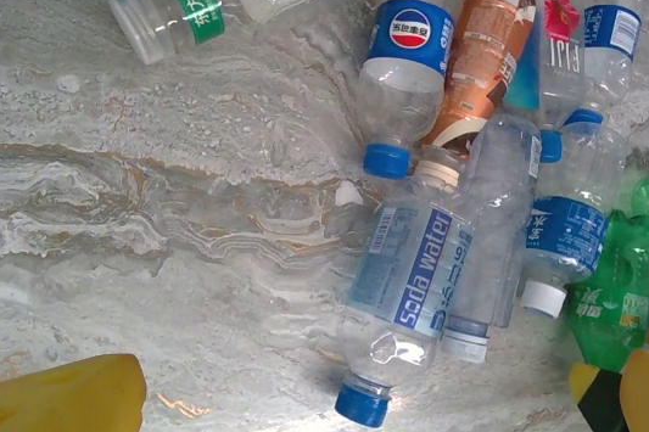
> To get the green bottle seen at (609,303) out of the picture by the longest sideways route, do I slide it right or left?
Left.
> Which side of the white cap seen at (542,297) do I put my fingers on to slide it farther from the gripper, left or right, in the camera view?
Left.
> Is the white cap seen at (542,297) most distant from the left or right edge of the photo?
Left.
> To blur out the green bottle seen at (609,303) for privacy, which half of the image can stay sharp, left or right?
Left.
